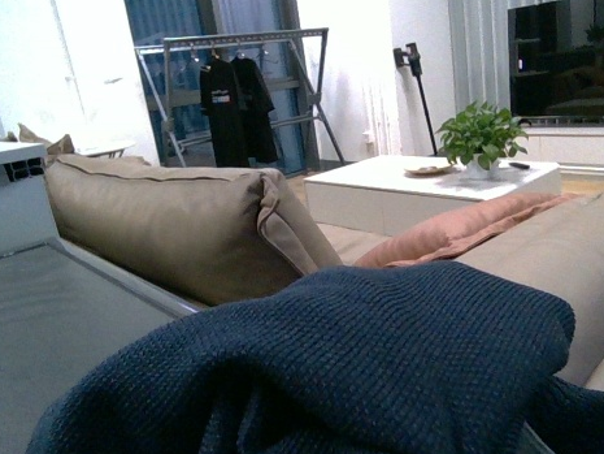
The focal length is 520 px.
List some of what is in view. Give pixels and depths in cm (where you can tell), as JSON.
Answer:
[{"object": "tan sofa", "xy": [185, 234], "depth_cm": 70.8}, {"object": "rack", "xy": [238, 38]}, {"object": "plant", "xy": [481, 135]}, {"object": "white table", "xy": [366, 186]}]

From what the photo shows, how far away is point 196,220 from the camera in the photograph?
694 mm

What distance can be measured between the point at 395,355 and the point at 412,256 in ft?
3.252

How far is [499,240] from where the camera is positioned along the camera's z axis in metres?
0.863

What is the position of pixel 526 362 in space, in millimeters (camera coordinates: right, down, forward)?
(31, 19, 70)

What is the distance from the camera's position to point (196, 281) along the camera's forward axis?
0.708 metres

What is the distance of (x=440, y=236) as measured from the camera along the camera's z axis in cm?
100.7

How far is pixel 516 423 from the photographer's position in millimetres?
63

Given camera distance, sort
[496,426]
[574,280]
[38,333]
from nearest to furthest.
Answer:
[496,426]
[38,333]
[574,280]

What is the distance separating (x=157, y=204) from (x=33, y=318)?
36.5 cm

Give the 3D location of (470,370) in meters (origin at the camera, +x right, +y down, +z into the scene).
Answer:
(0.022, 0.019, 0.066)

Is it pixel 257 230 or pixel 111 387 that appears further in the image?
pixel 257 230

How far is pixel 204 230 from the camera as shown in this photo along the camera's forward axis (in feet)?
2.228

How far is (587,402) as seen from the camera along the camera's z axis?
91 mm

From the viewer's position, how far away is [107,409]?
0.260 feet

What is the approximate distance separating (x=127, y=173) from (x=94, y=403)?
0.908 m

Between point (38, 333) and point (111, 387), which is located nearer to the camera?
point (111, 387)

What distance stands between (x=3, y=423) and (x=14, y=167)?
45.6cm
